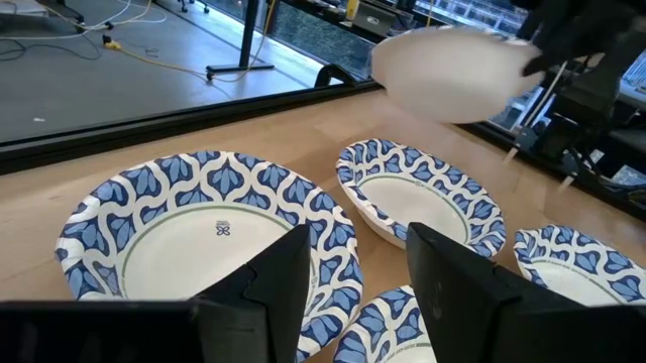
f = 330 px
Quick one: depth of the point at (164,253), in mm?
Its depth is about 231 mm.
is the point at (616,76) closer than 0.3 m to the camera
No
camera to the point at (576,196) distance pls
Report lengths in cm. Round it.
Maybe 58 cm.
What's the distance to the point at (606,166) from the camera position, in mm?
Roughly 910 mm.
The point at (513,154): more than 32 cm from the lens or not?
Yes
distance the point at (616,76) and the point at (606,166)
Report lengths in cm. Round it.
Around 51 cm, point to point.
